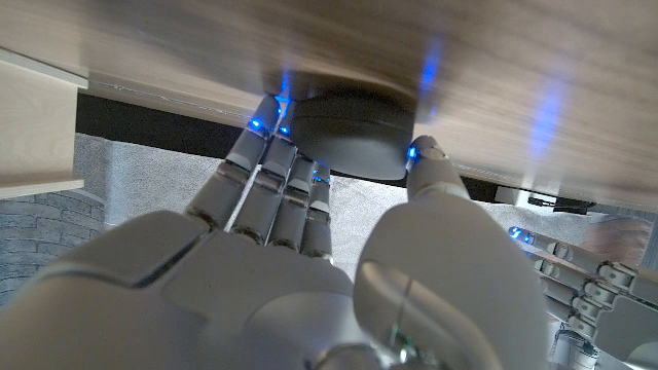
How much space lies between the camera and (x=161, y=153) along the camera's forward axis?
1.558ft

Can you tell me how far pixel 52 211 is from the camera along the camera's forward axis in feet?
1.489
